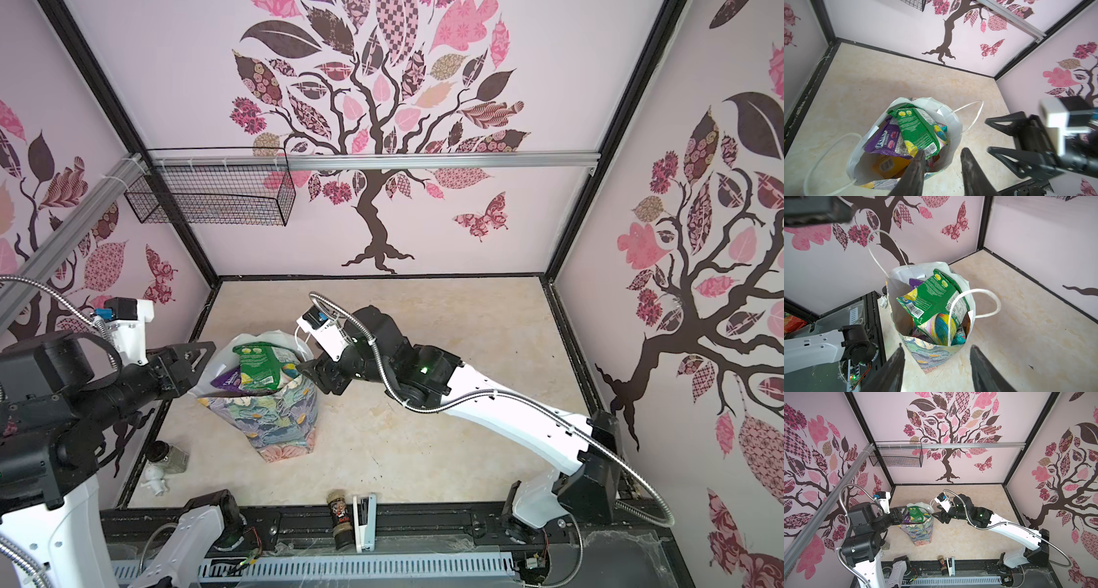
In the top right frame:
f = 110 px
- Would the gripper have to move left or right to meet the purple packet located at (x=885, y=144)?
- left
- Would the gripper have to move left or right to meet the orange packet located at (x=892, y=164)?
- left
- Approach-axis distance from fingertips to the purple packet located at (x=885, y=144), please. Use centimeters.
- 11.2 cm
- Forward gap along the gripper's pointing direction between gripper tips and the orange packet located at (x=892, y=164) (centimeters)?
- 12.0 cm
